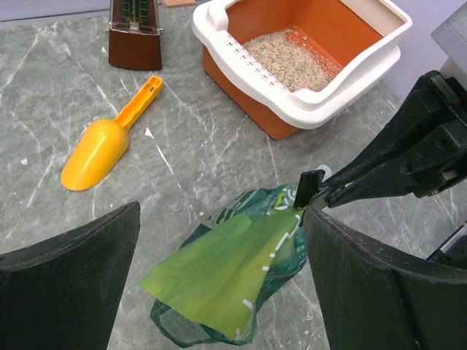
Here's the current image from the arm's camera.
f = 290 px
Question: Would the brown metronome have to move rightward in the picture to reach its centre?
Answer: Yes

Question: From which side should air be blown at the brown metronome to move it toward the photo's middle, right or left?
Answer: Left

